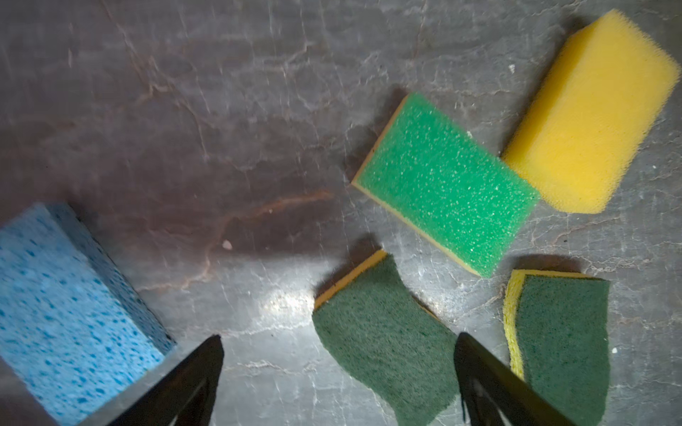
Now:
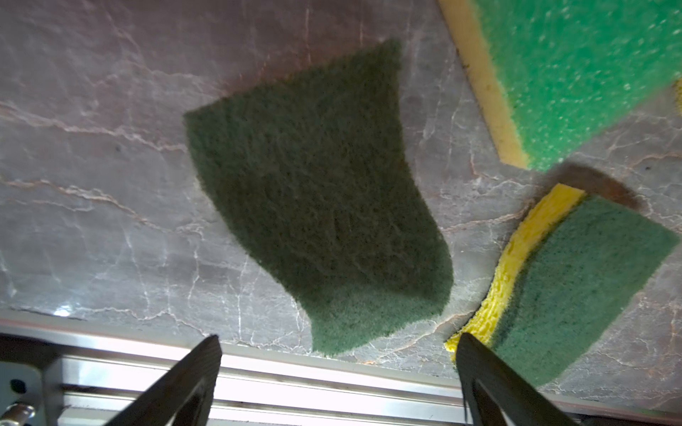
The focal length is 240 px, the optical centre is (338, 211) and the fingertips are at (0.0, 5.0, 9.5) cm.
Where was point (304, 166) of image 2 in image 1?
[367, 319]
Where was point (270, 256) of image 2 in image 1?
[361, 372]
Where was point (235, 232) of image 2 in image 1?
[341, 364]
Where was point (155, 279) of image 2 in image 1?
[292, 409]
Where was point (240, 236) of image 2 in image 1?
[344, 366]
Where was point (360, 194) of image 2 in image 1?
[397, 324]
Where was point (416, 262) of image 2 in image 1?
[443, 351]
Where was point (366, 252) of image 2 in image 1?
[411, 354]
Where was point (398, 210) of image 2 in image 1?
[419, 325]
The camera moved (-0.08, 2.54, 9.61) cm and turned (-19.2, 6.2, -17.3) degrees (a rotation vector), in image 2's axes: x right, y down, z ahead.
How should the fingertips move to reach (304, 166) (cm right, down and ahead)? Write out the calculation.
Same point in image 1: (367, 319)
Lens distortion: small, but non-square pixels can throw off triangulation
Depth ≈ 7.7 cm
Right of the camera = (x - centre x) × depth / focal length = (304 - 338) × 7.7 / 240 = -1.1 cm
Down from the camera = (y - centre y) × depth / focal length = (166 - 211) × 7.7 / 240 = -1.4 cm
Offset = (right, down, depth) - fingertips = (-1.1, -1.4, 7.7) - (0.0, 5.0, 9.5) = (-1.1, -6.4, -1.8) cm
Between the fingers? no
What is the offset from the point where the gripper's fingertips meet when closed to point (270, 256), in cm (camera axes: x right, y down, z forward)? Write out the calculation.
Same point in image 1: (361, 372)
Lens distortion: small, but non-square pixels can throw off triangulation
Depth ≈ 8.7 cm
Right of the camera = (x - centre x) × depth / focal length = (270 - 338) × 8.7 / 240 = -2.5 cm
Down from the camera = (y - centre y) × depth / focal length = (256 - 211) × 8.7 / 240 = 1.6 cm
Offset = (right, down, depth) - fingertips = (-2.5, 1.6, 8.7) - (0.0, 5.0, 9.5) = (-2.5, -3.4, -0.8) cm
Between the fingers? no
